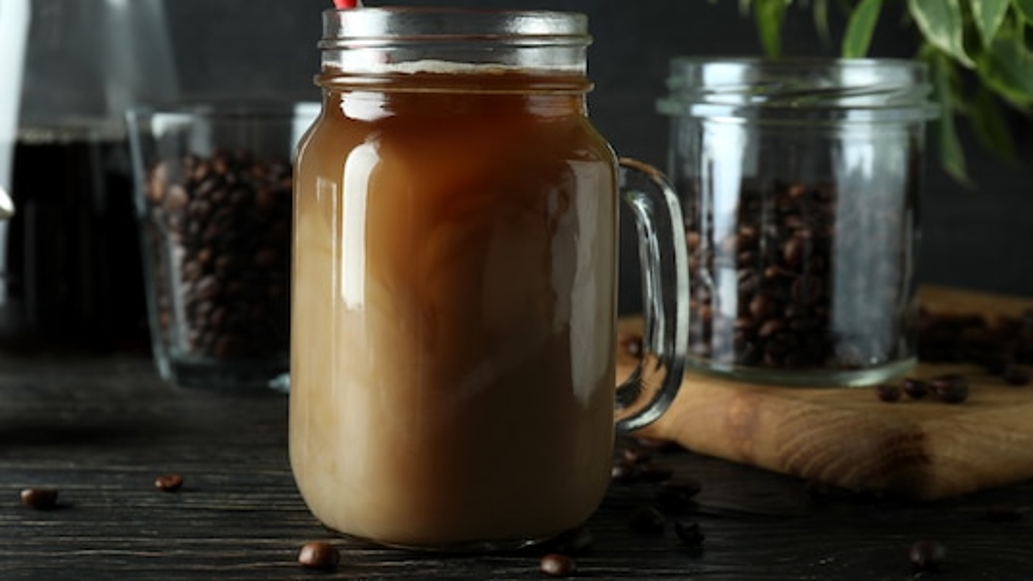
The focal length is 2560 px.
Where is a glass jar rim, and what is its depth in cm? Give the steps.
Pixel: (799, 89)
Edge pixels: (666, 85), (930, 89)
Apparent size = √((930 − 666)² + (89 − 85)²) = 264 px
Actual size ≈ 8.1 cm
Depth = focal length × actual size ÷ apparent size = 2560 × 8.1 ÷ 264 = 78.5 cm
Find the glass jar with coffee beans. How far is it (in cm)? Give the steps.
Pixel: (801, 216)
Edge pixels: (789, 62), (812, 385)
Apparent size = √((812 − 789)² + (385 − 62)²) = 324 px
Actual size ≈ 10.0 cm
Depth = focal length × actual size ÷ apparent size = 2560 × 10.0 ÷ 324 = 79.0 cm
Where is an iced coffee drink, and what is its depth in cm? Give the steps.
Pixel: (453, 297)
Edge pixels: (449, 547), (453, 39)
Apparent size = √((453 − 449)² + (547 − 39)²) = 508 px
Actual size ≈ 12.8 cm
Depth = focal length × actual size ÷ apparent size = 2560 × 12.8 ÷ 508 = 64.5 cm
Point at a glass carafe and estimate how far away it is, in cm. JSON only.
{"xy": [60, 72], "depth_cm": 87.9}
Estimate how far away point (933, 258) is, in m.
1.002
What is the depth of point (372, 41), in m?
0.649
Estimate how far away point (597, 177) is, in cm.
65.5
